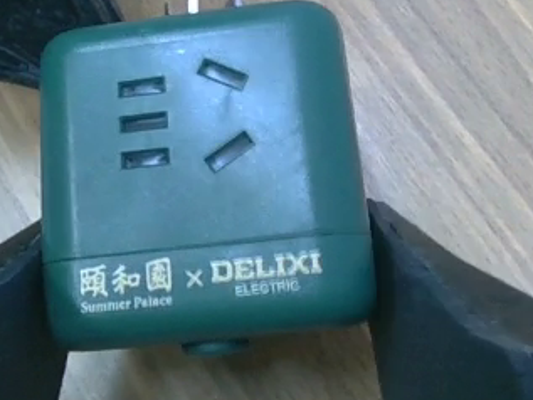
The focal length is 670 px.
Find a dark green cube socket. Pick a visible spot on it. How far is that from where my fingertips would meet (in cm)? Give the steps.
Where the fingertips would meet: at (222, 220), depth ~ 14.9 cm
Dark green cube socket: at (205, 221), depth ~ 11.0 cm
Ahead = object depth - fingertip depth = 11.0 - 14.9 = -3.9 cm
Right of the fingertips ~ -0.1 cm
Down from the fingertips ~ -0.5 cm
Straight-line distance = sqrt(ahead**2 + right**2 + down**2) = sqrt((-3.9)**2 + (-0.1)**2 + (-0.5)**2) = 3.9 cm
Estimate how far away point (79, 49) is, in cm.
12.1
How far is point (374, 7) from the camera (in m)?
0.176
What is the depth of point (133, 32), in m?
0.121
